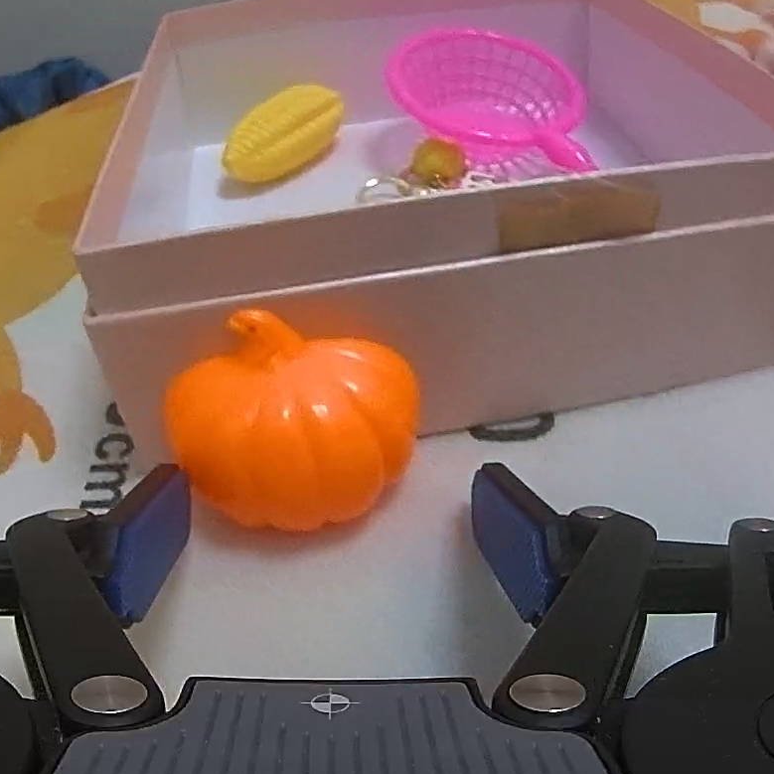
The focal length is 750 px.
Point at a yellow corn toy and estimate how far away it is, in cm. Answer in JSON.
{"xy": [282, 133], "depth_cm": 28.6}
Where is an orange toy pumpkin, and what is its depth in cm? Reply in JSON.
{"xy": [294, 427], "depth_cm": 14.0}
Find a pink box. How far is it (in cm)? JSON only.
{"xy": [573, 328], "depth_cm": 16.8}
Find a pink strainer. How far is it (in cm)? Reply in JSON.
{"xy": [484, 99], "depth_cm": 30.5}
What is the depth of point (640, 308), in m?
0.167
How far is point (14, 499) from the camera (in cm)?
18.2
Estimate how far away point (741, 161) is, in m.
0.150
